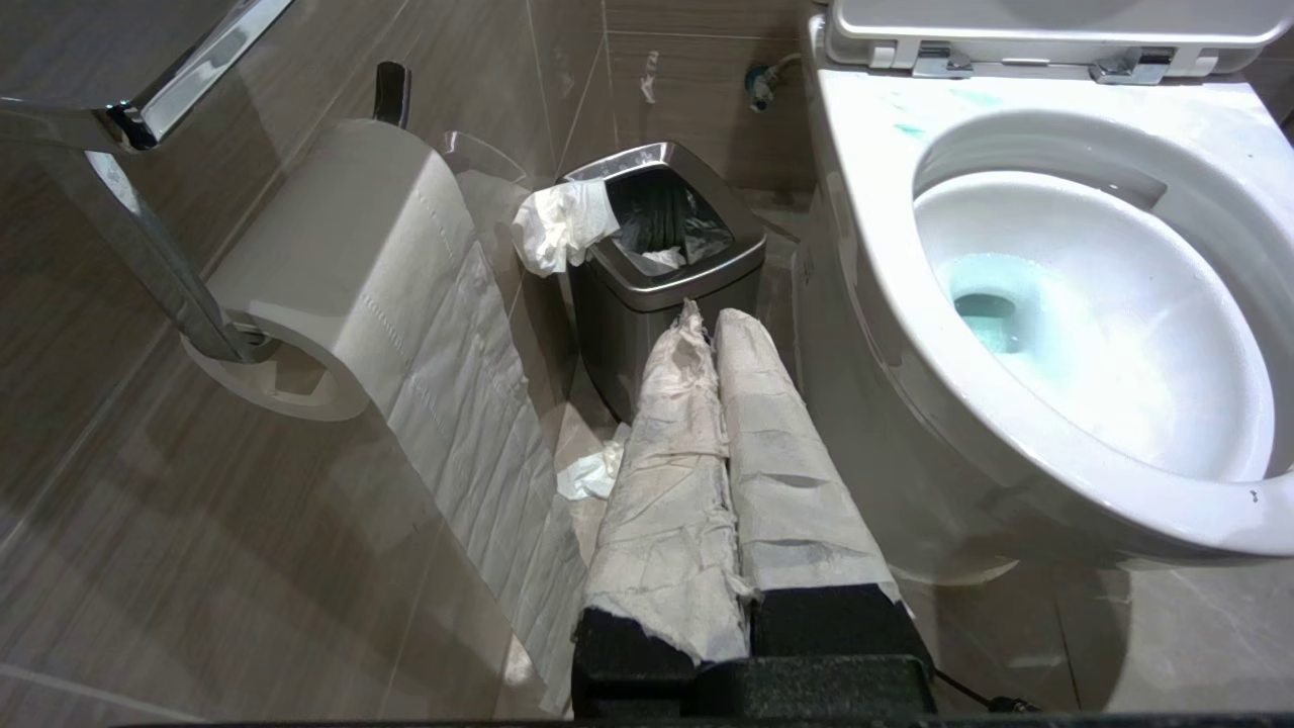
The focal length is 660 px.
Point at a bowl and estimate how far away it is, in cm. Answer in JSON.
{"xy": [1061, 304], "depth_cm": 65.5}
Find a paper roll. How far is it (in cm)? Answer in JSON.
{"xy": [334, 273], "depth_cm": 21.8}
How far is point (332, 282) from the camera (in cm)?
21.6
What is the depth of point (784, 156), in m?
1.13
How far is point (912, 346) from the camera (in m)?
0.45
